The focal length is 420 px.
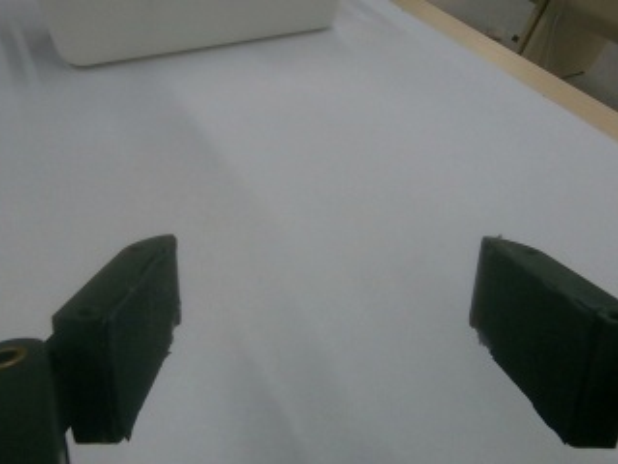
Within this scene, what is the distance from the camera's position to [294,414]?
0.587ft

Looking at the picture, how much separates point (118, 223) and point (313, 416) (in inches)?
5.84

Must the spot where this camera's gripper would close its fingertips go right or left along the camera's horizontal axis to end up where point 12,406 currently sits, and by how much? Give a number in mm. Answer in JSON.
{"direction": "left", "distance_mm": 41}

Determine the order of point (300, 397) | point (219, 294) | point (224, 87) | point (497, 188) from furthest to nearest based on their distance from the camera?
point (224, 87)
point (497, 188)
point (219, 294)
point (300, 397)

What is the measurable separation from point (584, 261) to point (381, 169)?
0.444 feet

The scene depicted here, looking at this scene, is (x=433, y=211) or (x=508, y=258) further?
(x=433, y=211)

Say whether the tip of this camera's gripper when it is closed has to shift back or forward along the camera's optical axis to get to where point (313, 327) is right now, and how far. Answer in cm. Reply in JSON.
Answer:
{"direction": "forward", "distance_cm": 9.4}

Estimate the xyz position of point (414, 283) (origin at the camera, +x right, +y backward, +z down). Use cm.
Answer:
(5.7, -23.3, 2.8)

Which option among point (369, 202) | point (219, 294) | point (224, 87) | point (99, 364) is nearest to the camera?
point (99, 364)

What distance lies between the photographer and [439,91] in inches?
14.81

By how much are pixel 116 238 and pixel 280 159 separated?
11.9 centimetres

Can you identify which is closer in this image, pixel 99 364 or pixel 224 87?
pixel 99 364

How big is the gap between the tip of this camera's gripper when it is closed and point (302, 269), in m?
0.118

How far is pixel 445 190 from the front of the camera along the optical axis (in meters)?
0.289

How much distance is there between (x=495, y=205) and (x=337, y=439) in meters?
0.188

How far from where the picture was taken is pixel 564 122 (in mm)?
367

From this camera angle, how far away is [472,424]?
185 millimetres

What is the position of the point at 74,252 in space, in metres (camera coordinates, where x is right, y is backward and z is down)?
(-0.125, -0.216, 0.011)

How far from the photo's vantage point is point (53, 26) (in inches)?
11.81

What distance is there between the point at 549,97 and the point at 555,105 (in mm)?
58

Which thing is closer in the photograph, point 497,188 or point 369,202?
point 369,202

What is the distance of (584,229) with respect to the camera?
279 mm

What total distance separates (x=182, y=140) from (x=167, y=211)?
69 millimetres

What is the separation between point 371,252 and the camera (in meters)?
0.244

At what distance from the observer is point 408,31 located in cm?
45.3

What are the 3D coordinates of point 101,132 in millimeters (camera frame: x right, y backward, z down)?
(-143, -282, -69)

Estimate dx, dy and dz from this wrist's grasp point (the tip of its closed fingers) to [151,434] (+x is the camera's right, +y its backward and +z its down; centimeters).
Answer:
(-6.6, -5.3, 7.5)
